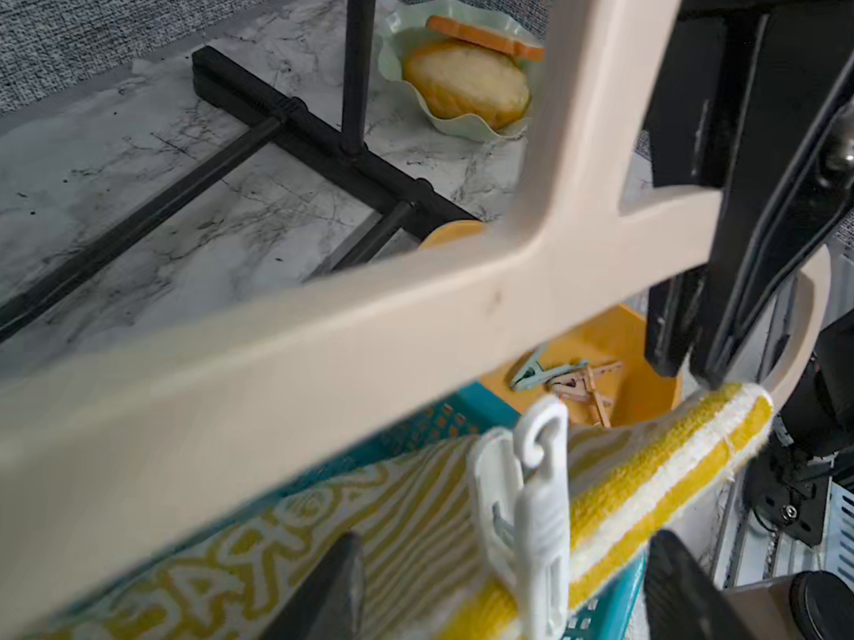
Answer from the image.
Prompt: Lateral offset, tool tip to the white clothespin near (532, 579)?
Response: right: 0.005 m

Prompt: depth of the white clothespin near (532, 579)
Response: 0.090 m

